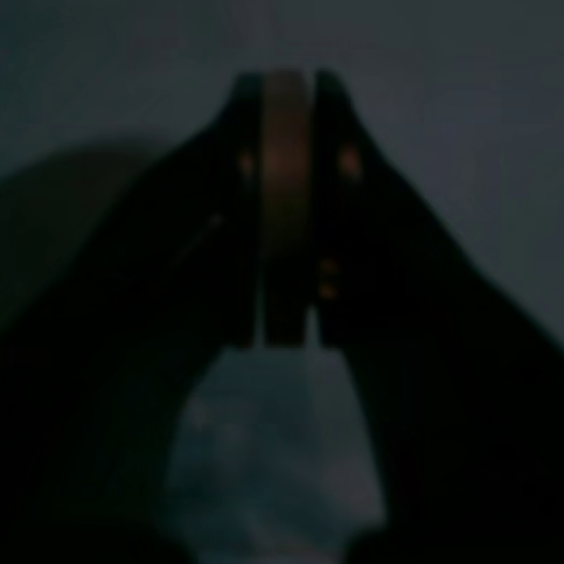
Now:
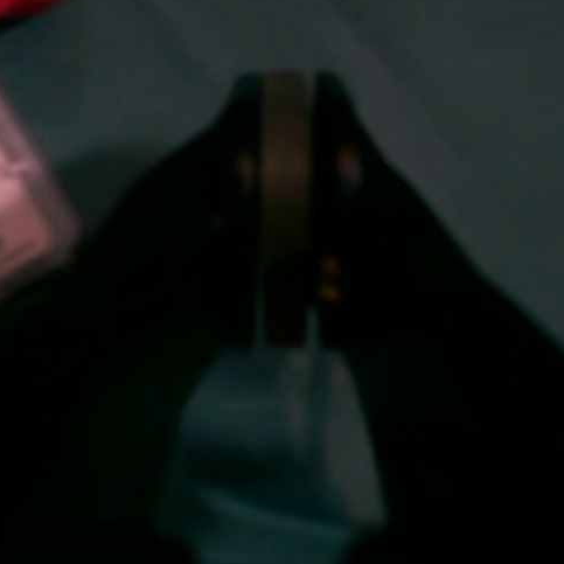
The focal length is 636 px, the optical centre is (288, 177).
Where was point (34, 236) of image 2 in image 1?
out of view
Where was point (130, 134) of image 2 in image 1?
out of view
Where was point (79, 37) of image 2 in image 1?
out of view
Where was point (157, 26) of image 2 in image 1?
out of view
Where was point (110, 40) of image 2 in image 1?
out of view
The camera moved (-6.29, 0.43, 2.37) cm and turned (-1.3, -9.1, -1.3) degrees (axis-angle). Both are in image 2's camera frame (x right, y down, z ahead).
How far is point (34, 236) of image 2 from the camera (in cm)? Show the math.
Same point in image 1: out of view, so can't triangulate
Estimated depth ≈ 16.3 cm
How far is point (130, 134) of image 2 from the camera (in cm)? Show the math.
Same point in image 1: out of view, so can't triangulate
Estimated depth ≈ 16.4 cm
